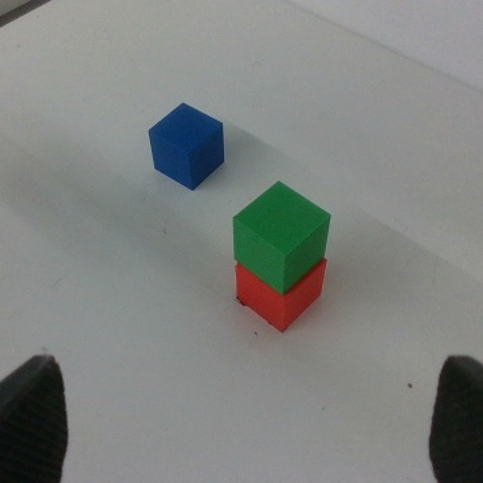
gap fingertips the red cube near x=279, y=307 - 346 mm
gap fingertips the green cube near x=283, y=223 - 309 mm
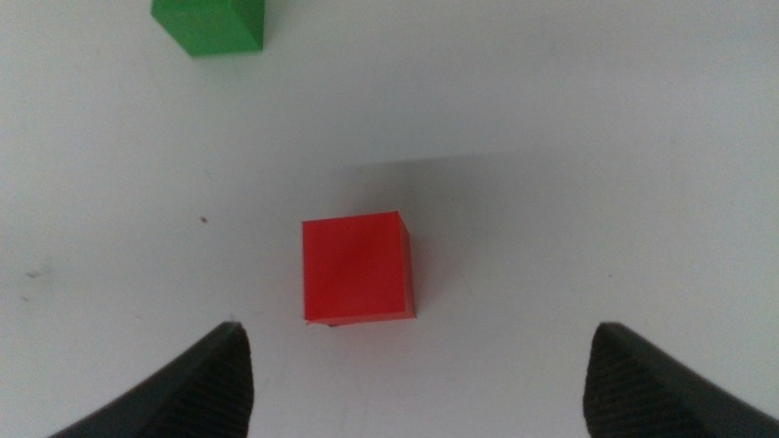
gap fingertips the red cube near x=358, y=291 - 140 mm
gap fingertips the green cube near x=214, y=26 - 288 mm
